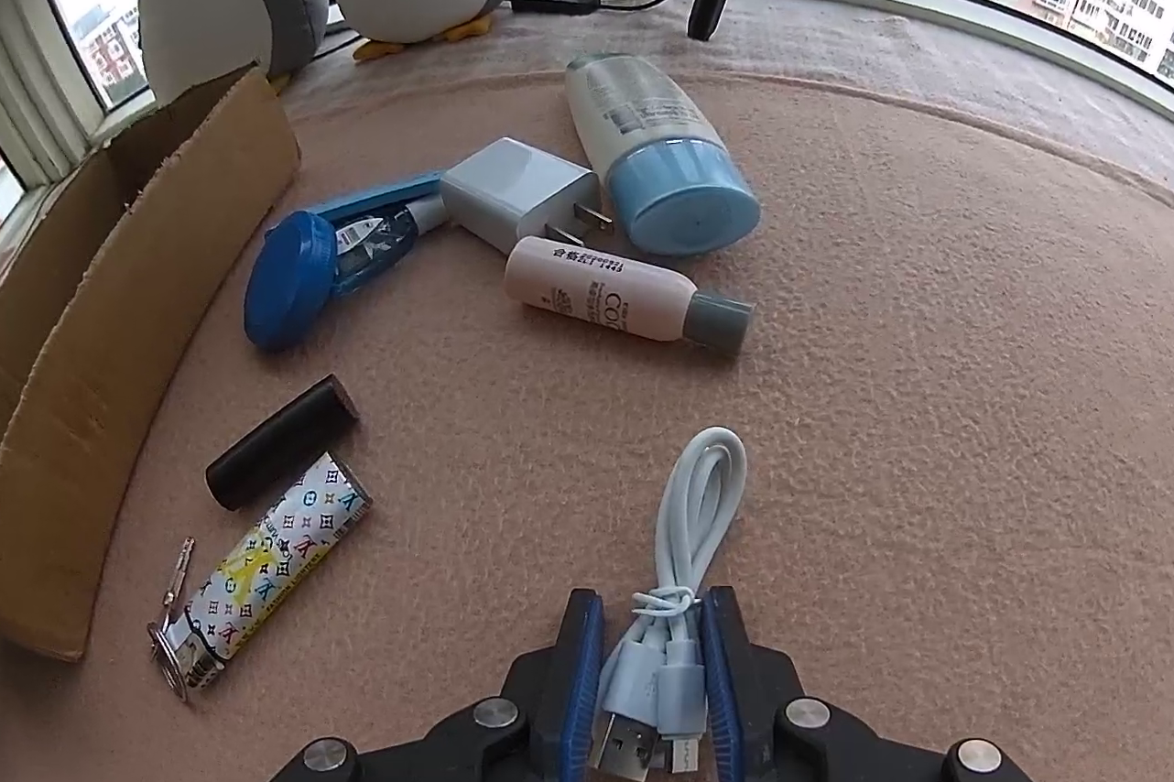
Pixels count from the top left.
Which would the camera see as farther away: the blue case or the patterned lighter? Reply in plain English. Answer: The blue case is deeper.
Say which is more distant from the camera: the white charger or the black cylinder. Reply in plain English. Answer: The white charger sits farther back.
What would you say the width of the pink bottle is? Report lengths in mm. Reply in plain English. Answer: That'd be about 20 mm.
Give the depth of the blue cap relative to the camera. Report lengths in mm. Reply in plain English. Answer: Estimated at 156 mm.
